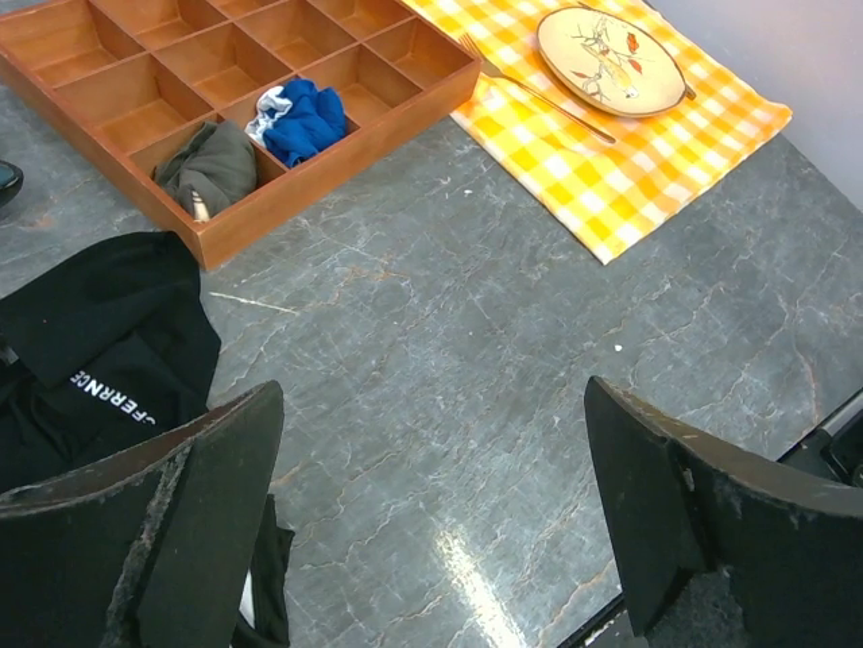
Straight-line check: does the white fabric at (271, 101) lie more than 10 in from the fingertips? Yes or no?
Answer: yes
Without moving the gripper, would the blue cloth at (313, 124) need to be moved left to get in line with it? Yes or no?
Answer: no
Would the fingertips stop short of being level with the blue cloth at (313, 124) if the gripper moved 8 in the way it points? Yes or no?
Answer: yes
